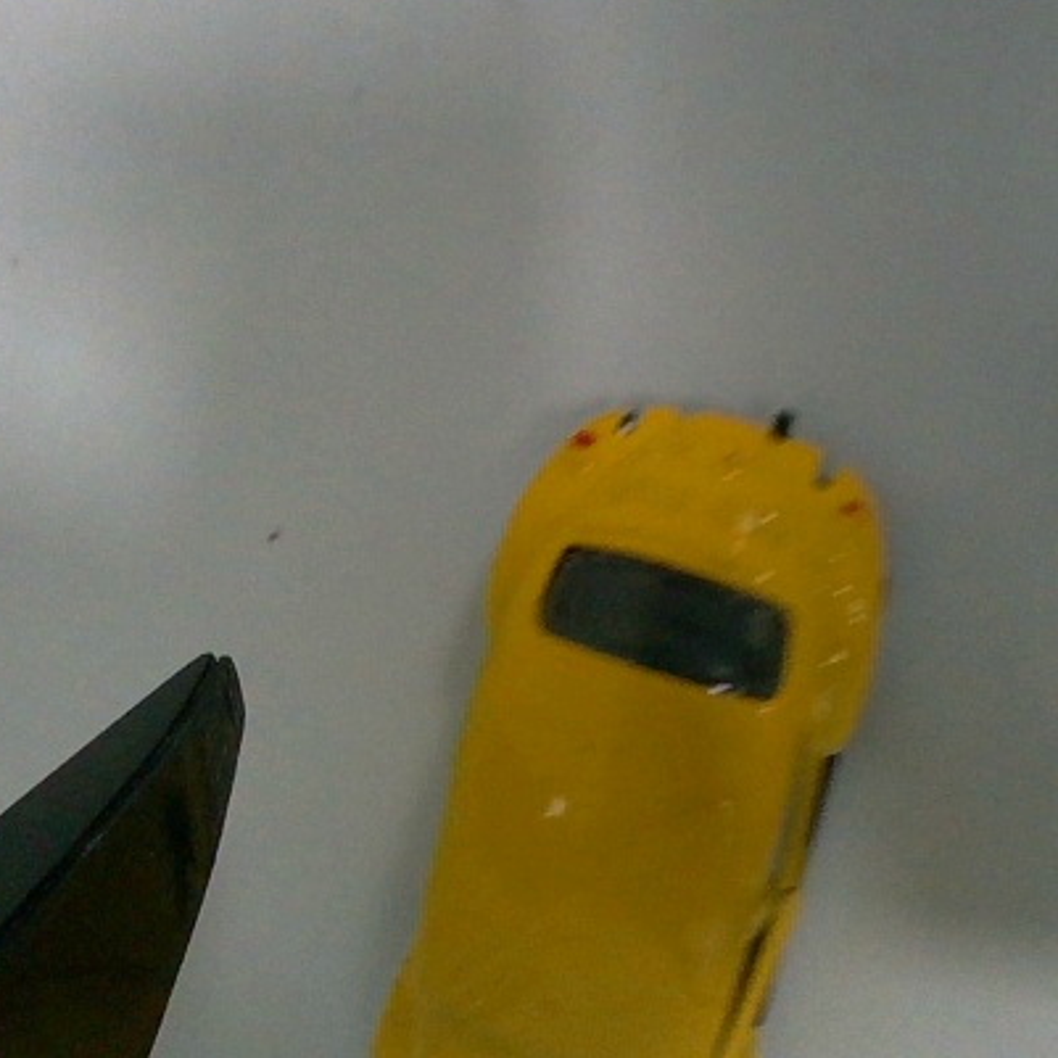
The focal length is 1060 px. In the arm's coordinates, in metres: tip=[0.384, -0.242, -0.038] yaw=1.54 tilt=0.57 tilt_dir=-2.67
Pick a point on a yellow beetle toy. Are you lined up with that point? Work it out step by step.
Yellow beetle toy: pixel (653, 806)
Spot straight below the gripper: (647, 659)
Error right in the picture: about 0.001 m
Error up in the picture: about -0.014 m
Picture right, in the arm's axes = (cos(yaw), sin(yaw)) = (cos(1.54), sin(1.54)) = (0.031, 1.000)
Picture up, in the arm's axes = (-sin(yaw), cos(yaw)) = (-1.000, 0.031)
Move = error right * picture right + error up * picture up = 0.001 * (0.031, 1.000) + (-0.014) * (-1.000, 0.031) = (0.014, 0.001) m
Goal = tip + move = (0.384, -0.242) + (0.014, 0.001) = (0.398, -0.241) m
Length of the move = sqrt(0.014^2 + 0.001^2) = 0.014 m
Lined up (within 0.02 m)? 0.014 < 0.02, so yes
